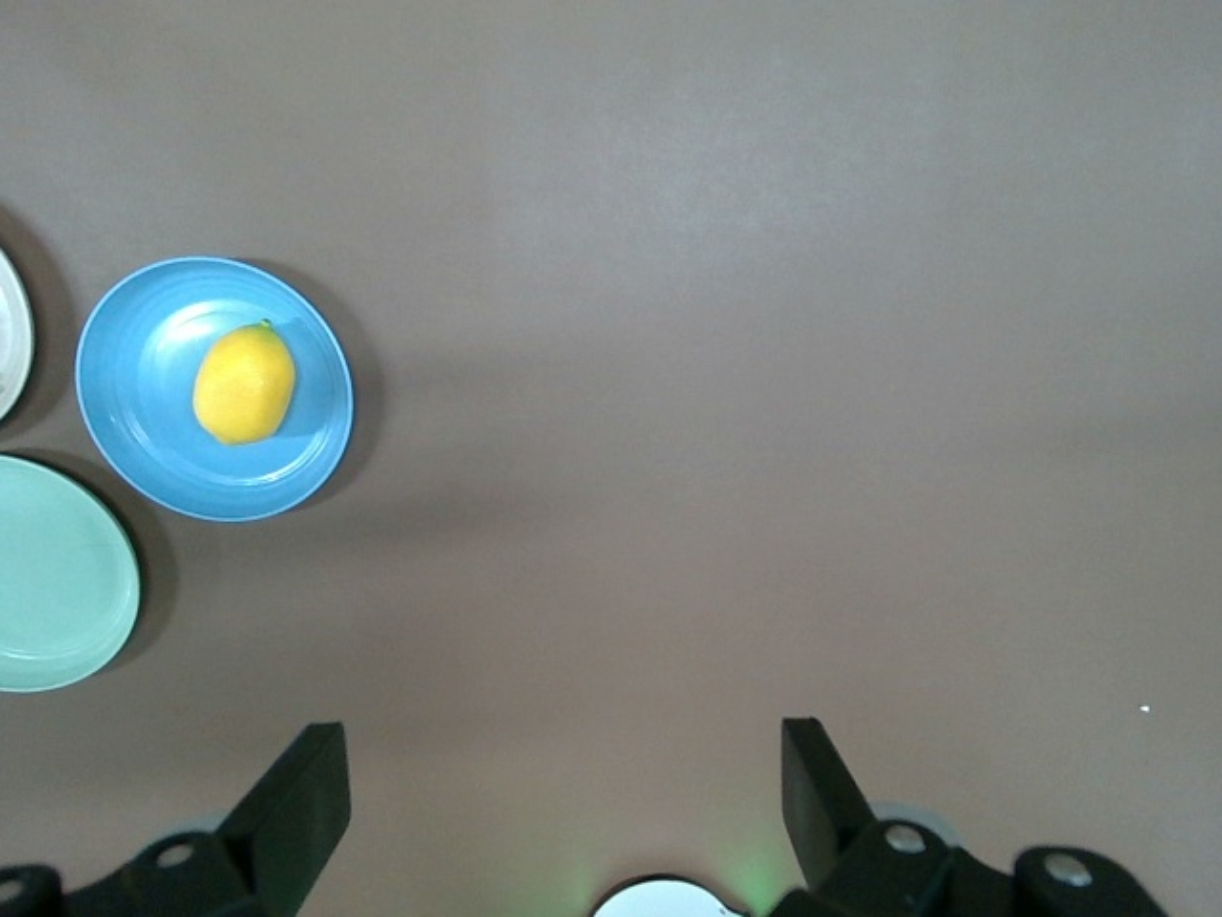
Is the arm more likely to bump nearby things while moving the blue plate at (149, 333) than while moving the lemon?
Yes.
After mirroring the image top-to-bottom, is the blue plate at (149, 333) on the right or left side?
Left.
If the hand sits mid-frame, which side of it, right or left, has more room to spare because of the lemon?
Right.
